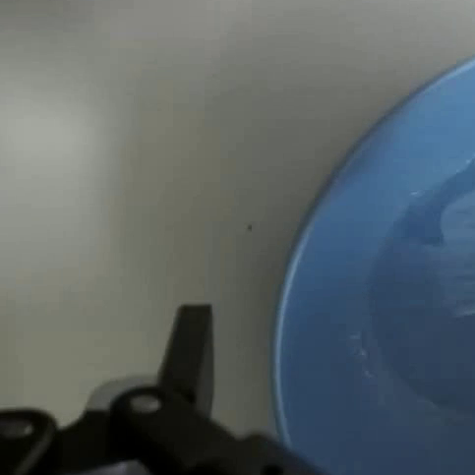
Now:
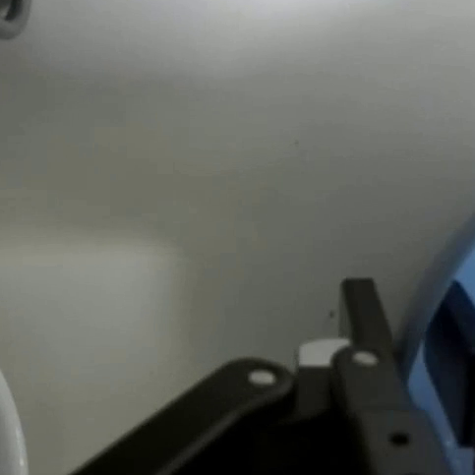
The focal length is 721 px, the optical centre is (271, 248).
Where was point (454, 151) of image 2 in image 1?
[356, 79]
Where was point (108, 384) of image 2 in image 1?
[55, 292]
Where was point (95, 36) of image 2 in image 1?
out of view
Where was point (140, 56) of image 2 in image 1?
out of view
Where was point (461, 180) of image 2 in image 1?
[362, 105]
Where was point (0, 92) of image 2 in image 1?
out of view
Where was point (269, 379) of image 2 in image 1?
on the gripper
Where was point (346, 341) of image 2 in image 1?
on the gripper
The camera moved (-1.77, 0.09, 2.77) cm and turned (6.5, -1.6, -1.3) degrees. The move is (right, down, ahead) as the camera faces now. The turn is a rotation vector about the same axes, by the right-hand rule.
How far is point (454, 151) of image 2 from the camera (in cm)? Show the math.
Match in image 1: (356, 79)
Lens distortion: small
Without the rotation = (356, 79) rotated by (-6.5, 1.6, 1.3) degrees = (377, 165)
Shift in x = 377 - 454 = -77 px
Pixels from centre = 377 - 271 = 106 px
Depth = (focal length · move right - pixels from centre · move ahead) / shift = (721 · (-1.77) - 106 · 2.77) / (-77) = (-1276.17 - 293.62) / (-77) = -1569.79 / (-77) = 20.4 cm
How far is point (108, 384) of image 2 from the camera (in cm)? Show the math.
Match in image 1: (55, 292)
Lens distortion: small
Without the rotation = (55, 292) rotated by (-6.5, 1.6, 1.3) degrees = (72, 370)
Shift in x = 72 - 108 = -36 px
Pixels from centre = 72 - 271 = -199 px
Depth = (focal length · move right - pixels from centre · move ahead) / shift = (721 · (-1.77) - (-199) · 2.77) / (-36) = (-1276.17 - (-551.23)) / (-36) = -724.94 / (-36) = 20.1 cm
